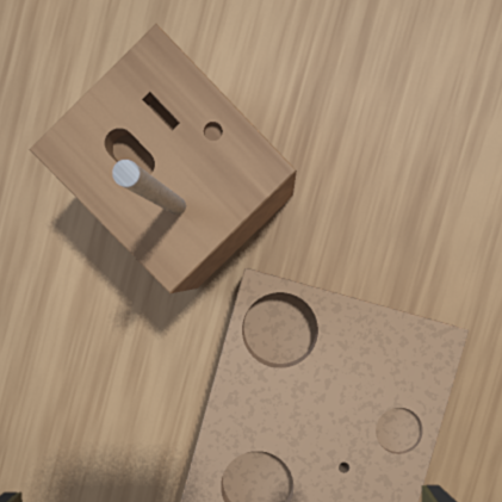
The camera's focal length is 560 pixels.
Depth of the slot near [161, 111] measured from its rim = 0.3in
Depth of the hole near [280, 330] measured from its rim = 0.5in
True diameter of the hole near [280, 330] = 1.3in
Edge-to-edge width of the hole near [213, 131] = 0.3in
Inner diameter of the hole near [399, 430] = 0.8in
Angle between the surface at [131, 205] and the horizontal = 0 degrees
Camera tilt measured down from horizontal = 86 degrees
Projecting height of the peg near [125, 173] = 2.6in
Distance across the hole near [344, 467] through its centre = 0.2in
